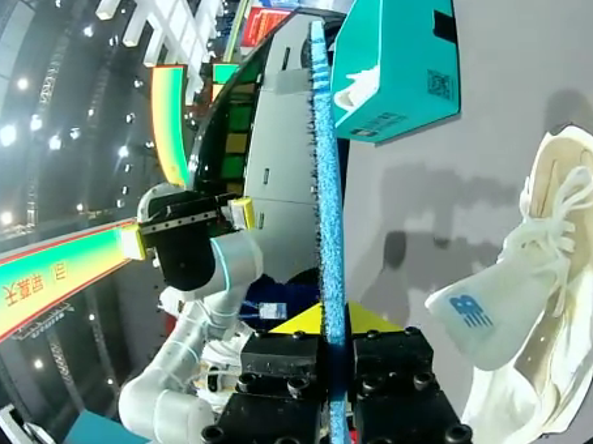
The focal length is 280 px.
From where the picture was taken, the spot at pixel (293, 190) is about 2.58 metres away.
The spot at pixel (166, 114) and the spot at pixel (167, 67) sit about 1.24 metres from each other.
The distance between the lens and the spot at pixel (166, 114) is 5.64 metres.
